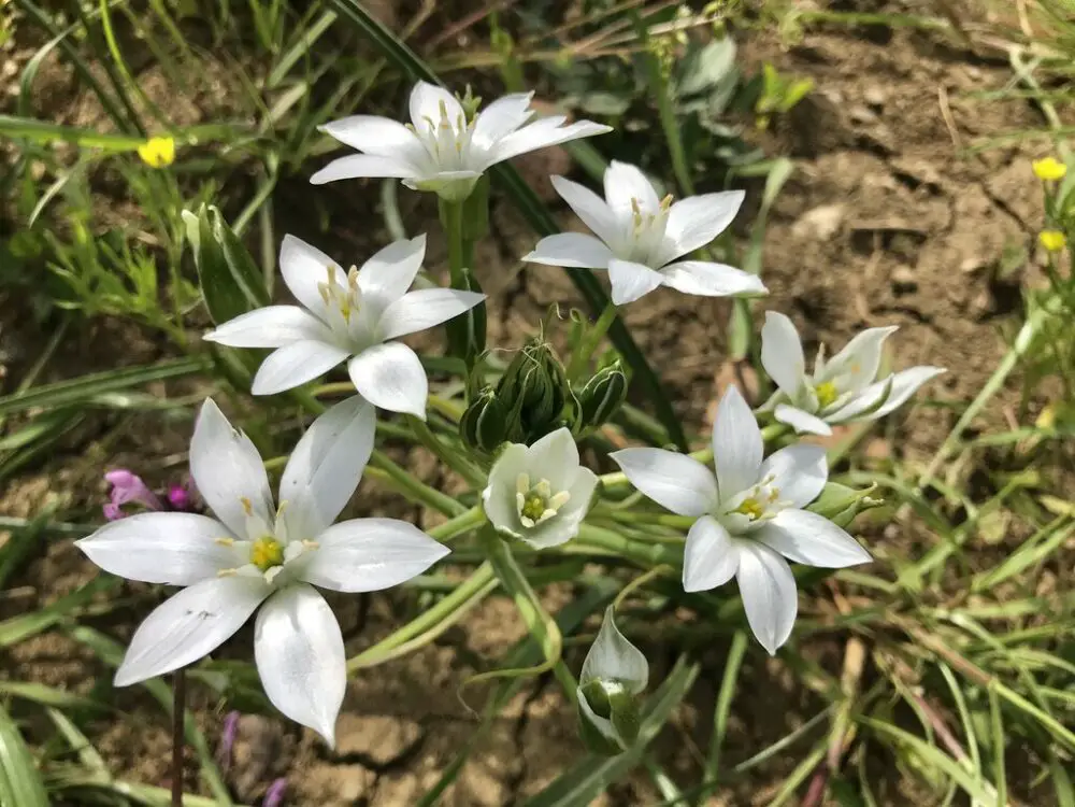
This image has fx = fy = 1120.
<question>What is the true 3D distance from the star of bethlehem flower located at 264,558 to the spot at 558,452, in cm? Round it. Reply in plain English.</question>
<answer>~4 centimeters</answer>
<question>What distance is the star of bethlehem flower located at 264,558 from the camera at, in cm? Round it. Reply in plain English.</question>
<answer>About 13 centimeters.</answer>
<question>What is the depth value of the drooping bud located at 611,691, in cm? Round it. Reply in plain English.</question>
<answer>Its depth is about 13 centimeters.</answer>
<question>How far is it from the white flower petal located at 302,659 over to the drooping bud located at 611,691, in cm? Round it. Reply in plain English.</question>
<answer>It's about 4 centimeters.</answer>
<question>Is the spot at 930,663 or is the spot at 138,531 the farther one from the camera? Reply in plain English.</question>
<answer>I think the spot at 930,663.</answer>
